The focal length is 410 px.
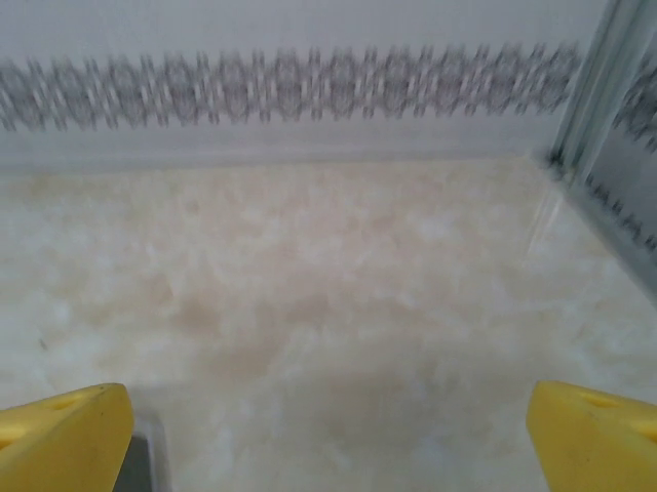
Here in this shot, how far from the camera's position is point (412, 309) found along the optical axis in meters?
0.299

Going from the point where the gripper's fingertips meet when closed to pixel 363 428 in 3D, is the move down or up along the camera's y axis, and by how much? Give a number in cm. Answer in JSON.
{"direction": "down", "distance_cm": 6.8}

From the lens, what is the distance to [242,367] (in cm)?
26.4

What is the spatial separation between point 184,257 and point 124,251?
2.22 inches

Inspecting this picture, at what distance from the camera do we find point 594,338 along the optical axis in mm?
275

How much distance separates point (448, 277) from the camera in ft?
1.060

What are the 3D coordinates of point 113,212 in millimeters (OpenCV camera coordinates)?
(-215, -38, 400)

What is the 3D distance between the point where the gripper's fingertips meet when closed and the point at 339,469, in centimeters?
14.7

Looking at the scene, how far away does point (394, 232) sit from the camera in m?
0.367

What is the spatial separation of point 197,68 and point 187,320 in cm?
28.9

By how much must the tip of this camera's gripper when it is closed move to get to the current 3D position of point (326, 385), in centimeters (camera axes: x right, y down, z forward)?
(-0.2, 5.0, 16.0)

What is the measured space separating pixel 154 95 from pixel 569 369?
47.4 centimetres

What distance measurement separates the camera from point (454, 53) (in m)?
0.433

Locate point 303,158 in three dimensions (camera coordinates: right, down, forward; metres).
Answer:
(-0.030, -0.108, 0.474)

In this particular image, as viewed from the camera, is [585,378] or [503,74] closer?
[585,378]

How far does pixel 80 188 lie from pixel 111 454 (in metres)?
0.431

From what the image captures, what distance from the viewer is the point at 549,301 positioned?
30.1cm

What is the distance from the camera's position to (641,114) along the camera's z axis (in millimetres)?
408

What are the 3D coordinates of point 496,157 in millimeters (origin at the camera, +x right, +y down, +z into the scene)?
(196, -109, 470)

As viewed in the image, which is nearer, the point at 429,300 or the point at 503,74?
the point at 429,300

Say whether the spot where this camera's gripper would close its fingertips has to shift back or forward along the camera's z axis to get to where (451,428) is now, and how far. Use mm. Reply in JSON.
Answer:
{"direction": "forward", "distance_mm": 137}

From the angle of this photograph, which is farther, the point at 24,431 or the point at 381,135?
the point at 381,135

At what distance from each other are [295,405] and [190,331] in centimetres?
9.7

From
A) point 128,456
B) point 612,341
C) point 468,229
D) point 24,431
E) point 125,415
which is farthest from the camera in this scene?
point 468,229

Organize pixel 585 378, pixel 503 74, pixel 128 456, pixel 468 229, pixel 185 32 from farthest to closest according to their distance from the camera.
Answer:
pixel 503 74
pixel 185 32
pixel 468 229
pixel 585 378
pixel 128 456

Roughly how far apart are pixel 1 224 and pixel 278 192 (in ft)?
0.886

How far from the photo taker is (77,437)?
0.075 meters
